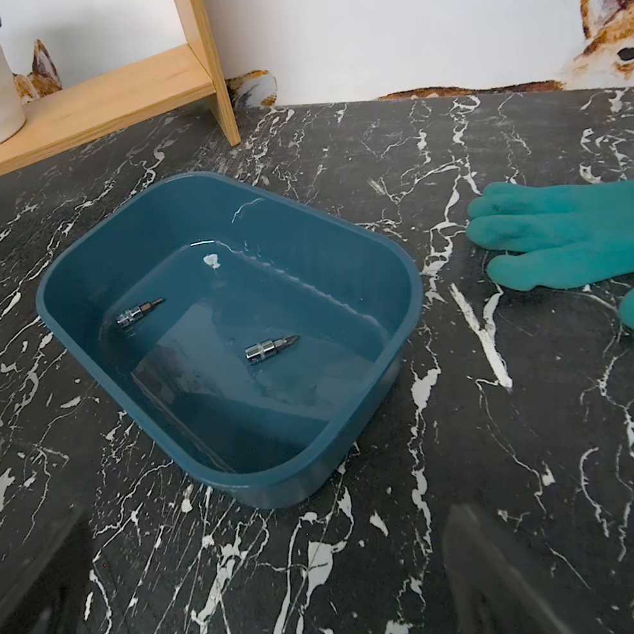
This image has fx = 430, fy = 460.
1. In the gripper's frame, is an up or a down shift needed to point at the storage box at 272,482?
Down
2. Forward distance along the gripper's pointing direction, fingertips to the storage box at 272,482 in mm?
Approximately 65 millimeters
